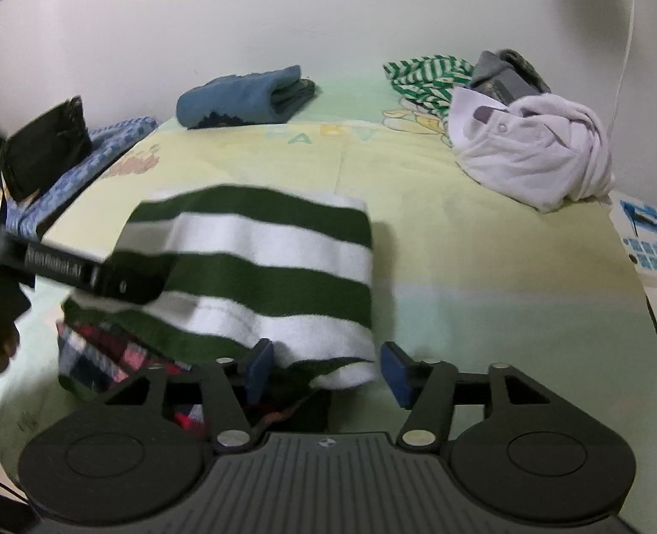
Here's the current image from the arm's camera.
[request] Point x=475, y=492 vs point x=82, y=298, which is nearer the lens?
[reply] point x=475, y=492
[request] what is distance between point x=427, y=388 and point x=82, y=298
(in m) Just the number.
[reply] 0.189
[request] How far is point x=427, y=388 from where the picture was taken? (in m) Just the number.
[reply] 0.078
[request] whether point x=139, y=61 is farther from the viewer than point x=556, y=421
[reply] Yes.
[request] I want to know how far point x=78, y=181 is from the camera. (in m) Just the number.
[reply] 0.463
